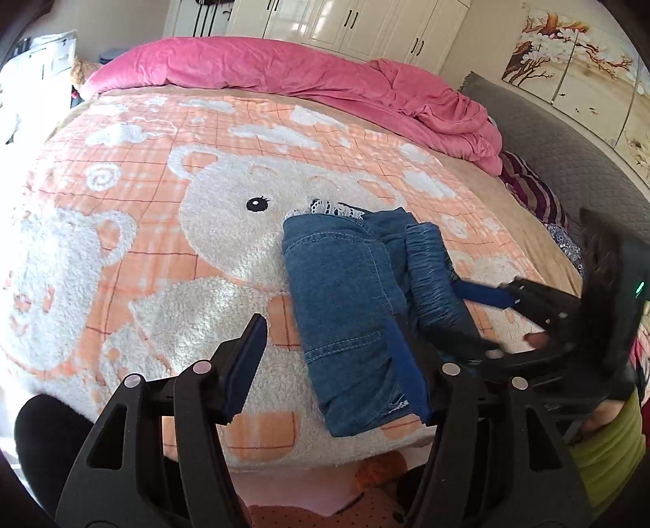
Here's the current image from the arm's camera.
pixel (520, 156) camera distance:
1133 millimeters
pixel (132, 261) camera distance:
177 millimeters
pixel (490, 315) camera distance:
269 millimeters
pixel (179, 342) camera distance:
156 millimeters
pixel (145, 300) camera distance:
163 millimeters
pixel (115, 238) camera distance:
183 millimeters
